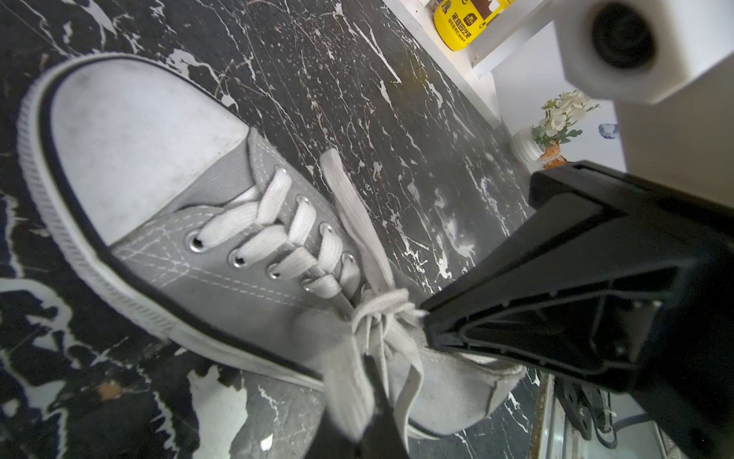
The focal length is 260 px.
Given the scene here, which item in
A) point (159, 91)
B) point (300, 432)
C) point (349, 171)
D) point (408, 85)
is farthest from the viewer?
point (408, 85)

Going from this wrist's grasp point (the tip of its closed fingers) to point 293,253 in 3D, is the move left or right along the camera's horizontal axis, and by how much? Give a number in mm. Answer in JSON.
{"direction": "left", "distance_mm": 27}

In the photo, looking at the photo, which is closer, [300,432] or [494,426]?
[300,432]

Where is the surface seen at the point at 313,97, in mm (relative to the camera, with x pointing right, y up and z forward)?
(-37, 95, 206)

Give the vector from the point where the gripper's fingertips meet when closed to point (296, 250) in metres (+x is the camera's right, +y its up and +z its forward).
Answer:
(-0.026, 0.040, 0.012)

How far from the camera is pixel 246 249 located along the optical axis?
100mm

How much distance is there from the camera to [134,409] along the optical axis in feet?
0.312

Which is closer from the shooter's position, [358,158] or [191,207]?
[191,207]

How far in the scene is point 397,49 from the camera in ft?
1.086

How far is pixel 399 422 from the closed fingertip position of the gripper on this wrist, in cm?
4.3

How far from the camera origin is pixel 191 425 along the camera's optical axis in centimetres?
10.4

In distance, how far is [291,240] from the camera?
0.352 feet

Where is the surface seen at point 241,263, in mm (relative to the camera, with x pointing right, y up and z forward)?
(-46, -15, 102)

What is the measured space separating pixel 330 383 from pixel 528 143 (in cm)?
53.9

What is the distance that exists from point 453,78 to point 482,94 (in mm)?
71

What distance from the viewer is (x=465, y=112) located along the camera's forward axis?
41.3cm

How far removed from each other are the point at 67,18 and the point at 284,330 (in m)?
0.169

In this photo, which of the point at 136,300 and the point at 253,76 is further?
the point at 253,76

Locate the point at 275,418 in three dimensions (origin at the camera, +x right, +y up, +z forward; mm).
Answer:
(-40, -87, 122)

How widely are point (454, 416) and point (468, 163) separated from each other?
0.292 metres

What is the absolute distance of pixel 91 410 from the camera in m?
0.089

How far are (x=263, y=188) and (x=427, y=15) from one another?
43.3 centimetres

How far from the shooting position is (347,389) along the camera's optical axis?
7.5cm

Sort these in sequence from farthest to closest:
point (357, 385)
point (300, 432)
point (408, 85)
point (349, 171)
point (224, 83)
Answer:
point (408, 85) → point (349, 171) → point (224, 83) → point (300, 432) → point (357, 385)

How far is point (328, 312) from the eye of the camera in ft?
0.401

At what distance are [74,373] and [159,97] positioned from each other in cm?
9.6

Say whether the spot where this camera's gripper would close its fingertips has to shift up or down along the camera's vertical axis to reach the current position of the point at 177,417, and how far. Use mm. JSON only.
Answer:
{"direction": "down", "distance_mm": 22}
